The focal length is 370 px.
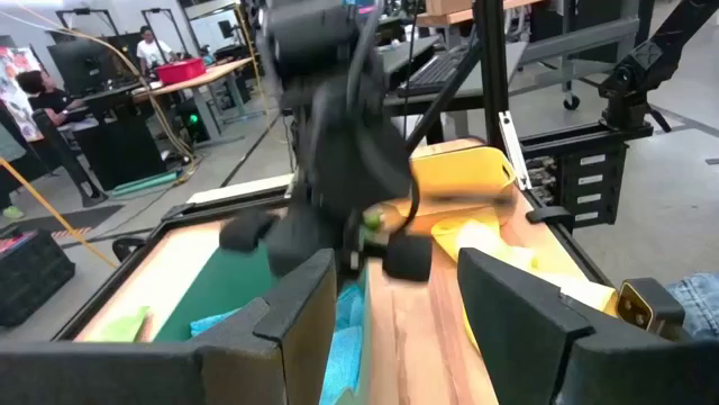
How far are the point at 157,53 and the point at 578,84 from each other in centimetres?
479.0

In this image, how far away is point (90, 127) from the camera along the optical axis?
3.764 m

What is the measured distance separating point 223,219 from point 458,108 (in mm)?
662

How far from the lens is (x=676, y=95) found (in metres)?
3.096

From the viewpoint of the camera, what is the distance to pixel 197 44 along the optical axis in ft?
16.328

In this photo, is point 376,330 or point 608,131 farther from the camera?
point 608,131

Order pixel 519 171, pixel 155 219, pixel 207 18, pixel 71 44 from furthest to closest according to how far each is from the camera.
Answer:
pixel 207 18
pixel 71 44
pixel 155 219
pixel 519 171

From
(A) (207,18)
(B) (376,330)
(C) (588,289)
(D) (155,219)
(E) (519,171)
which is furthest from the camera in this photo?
(A) (207,18)

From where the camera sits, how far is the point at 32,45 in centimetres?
387.8

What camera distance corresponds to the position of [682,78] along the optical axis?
340.3 cm

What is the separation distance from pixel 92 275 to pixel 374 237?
3097 millimetres

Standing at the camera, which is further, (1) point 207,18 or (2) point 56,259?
(1) point 207,18

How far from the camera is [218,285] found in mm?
434

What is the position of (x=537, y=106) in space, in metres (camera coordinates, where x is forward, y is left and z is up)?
(3.385, -1.637, 0.935)

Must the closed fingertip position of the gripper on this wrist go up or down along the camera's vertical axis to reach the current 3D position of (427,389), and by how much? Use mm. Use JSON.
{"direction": "down", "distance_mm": 161}

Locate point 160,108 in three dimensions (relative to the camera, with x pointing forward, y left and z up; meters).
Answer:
(4.296, 2.404, 1.162)

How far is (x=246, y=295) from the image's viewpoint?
0.476 meters

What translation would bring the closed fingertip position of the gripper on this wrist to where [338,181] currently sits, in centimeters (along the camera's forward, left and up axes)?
(11.0, 2.4, 3.4)

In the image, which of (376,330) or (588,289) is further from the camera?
(376,330)

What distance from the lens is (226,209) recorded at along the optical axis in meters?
0.800

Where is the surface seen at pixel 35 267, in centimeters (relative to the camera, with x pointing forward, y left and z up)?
(243.7, 221.2, -41.0)

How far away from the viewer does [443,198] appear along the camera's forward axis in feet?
1.911

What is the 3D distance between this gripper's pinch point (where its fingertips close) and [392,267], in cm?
18.0

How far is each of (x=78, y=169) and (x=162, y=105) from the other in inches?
45.62

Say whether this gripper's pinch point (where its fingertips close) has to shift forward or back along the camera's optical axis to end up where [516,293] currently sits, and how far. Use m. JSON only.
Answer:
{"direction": "back", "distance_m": 0.036}

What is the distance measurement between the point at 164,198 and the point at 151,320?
345.1 cm

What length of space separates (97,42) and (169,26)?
1.342 meters
